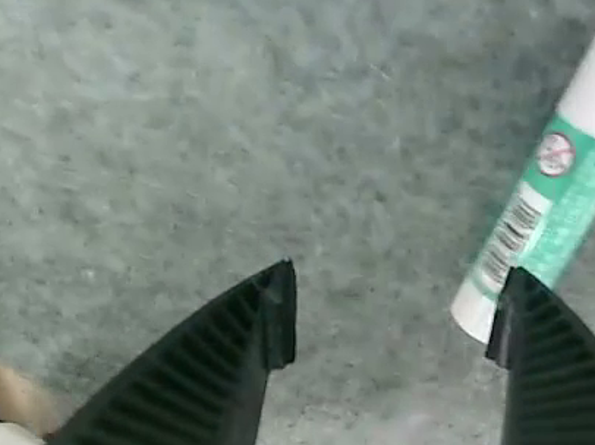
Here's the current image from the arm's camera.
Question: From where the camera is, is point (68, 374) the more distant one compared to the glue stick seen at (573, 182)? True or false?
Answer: True.

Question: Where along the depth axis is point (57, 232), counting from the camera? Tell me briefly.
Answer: Estimated at 187 millimeters.

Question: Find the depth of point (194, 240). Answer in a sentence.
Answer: The depth is 184 millimeters.

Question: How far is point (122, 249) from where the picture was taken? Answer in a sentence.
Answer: It's roughly 188 millimeters from the lens.

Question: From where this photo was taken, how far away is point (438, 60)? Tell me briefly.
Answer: Close to 152 millimeters.

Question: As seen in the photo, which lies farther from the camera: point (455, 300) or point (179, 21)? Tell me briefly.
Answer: Point (455, 300), by depth.

